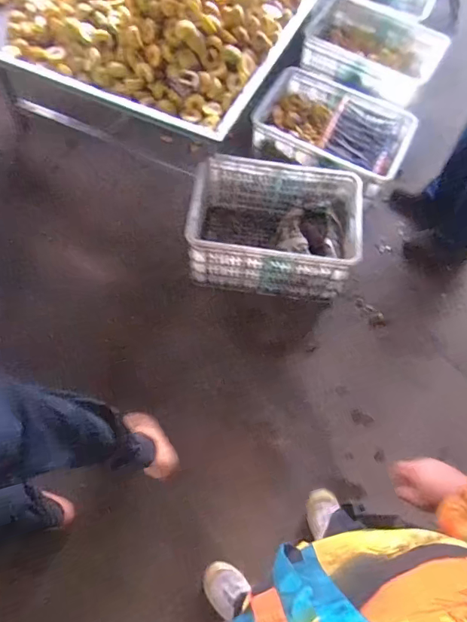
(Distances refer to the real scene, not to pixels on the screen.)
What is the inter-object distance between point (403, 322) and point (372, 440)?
41.2 cm

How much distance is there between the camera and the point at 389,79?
158.1 centimetres

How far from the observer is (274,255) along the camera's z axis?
1.237 metres

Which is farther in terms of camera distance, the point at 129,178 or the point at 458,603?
the point at 129,178

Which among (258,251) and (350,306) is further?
(350,306)

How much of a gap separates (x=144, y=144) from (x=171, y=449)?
45.71 inches

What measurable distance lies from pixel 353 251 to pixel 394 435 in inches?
22.62

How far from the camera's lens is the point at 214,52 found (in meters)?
1.221

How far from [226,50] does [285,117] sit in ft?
1.349

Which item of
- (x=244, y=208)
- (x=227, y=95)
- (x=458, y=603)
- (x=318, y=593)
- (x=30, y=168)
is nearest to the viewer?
(x=458, y=603)

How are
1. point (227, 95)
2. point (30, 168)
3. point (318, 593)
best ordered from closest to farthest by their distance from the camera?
1. point (318, 593)
2. point (227, 95)
3. point (30, 168)

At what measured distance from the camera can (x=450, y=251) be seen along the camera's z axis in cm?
144.4

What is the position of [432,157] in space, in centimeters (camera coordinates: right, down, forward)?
(77.9, -60.0, 167.2)

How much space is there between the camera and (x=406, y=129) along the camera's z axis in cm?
144.6

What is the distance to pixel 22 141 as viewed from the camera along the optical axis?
64.21 inches

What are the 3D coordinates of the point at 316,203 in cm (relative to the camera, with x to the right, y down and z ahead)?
(27.6, -35.6, 141.8)

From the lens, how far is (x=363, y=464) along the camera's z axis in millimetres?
1242

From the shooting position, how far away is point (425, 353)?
1401mm

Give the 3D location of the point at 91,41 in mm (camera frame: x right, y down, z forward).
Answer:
(-415, -789, 1249)

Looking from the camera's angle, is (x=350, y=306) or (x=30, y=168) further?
(x=30, y=168)

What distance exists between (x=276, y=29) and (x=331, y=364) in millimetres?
1060

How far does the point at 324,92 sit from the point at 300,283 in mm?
729

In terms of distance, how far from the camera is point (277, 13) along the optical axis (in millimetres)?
1318
